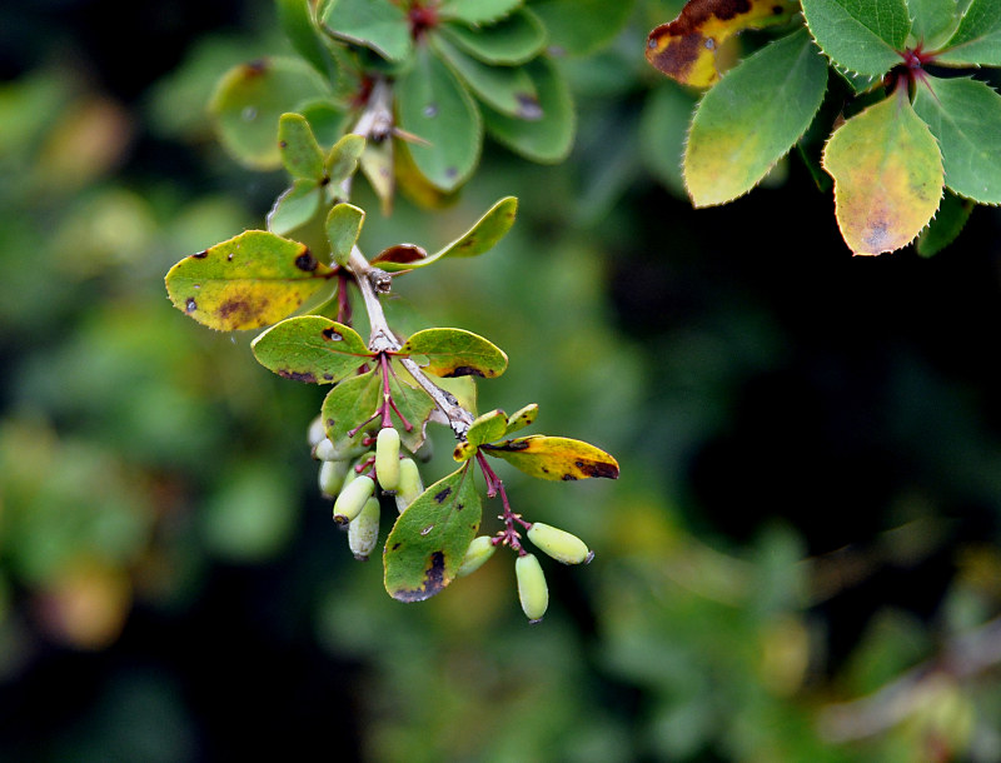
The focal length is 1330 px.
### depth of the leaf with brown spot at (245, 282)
Around 7.6 inches.

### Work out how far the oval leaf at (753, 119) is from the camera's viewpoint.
Maybe 7.8 inches.

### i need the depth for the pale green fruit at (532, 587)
I'd say 7.2 inches.

